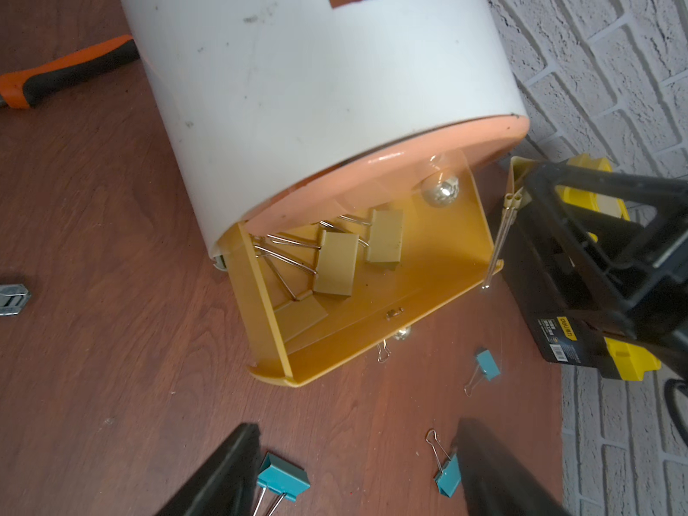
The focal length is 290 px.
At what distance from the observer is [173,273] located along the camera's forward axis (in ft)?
0.93

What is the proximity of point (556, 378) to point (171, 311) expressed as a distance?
74.5cm

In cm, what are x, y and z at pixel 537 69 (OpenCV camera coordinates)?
(31.9, -29.0, 46.3)

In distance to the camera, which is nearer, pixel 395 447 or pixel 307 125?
pixel 307 125

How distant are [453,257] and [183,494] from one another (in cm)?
26.7

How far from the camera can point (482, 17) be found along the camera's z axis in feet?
0.50

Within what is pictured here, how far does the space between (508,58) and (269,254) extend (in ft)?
1.64

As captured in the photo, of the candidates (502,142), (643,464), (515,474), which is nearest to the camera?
(515,474)

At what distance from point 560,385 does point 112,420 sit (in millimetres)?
776

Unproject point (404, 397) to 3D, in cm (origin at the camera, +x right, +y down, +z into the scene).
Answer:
(8.5, 18.2, 39.7)

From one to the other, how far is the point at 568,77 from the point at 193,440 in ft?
2.27

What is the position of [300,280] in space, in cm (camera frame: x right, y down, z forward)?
(-3.7, 1.9, 25.8)

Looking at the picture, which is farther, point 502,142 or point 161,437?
point 161,437

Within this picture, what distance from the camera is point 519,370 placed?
0.54 meters

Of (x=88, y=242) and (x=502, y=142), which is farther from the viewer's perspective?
(x=88, y=242)

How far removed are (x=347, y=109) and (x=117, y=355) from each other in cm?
27.0

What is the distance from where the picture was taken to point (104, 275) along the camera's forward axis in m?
0.26

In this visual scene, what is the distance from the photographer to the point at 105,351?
0.25 m

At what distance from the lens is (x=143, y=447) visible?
25.3cm

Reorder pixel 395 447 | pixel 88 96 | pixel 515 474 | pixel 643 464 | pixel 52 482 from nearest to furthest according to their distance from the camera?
pixel 515 474
pixel 52 482
pixel 88 96
pixel 395 447
pixel 643 464

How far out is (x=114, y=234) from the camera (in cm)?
26.8

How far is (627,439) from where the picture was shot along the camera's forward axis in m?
0.53

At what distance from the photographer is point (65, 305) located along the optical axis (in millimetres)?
245
